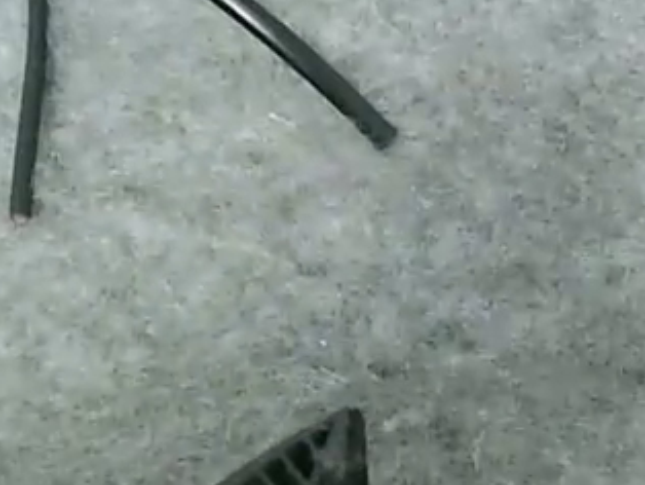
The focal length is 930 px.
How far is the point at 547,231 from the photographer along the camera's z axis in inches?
7.02

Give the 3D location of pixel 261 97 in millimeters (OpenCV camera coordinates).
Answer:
(-12, -28, 187)

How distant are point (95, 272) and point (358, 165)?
5.3cm

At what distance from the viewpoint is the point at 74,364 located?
16.6 centimetres

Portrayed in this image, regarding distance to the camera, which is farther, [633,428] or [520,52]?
[520,52]

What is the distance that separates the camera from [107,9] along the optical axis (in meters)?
0.194

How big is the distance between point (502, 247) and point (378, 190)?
0.086 feet

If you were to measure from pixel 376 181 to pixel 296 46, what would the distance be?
0.100ft

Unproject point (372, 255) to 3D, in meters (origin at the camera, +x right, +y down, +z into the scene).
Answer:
(0.009, 0.003, 0.175)

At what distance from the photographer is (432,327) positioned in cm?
17.0

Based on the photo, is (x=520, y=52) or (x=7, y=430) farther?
(x=520, y=52)

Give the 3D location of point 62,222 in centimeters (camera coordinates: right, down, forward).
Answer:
(-4.7, -0.3, 17.6)

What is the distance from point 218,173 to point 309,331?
36 millimetres

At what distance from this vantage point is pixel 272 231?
0.579ft

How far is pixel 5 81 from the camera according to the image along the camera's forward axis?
0.187 metres

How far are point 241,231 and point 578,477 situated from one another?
76 mm

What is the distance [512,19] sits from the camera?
196 mm

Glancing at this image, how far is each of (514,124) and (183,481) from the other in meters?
0.094

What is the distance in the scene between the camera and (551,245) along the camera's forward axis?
0.581 feet

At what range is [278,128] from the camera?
0.606 feet
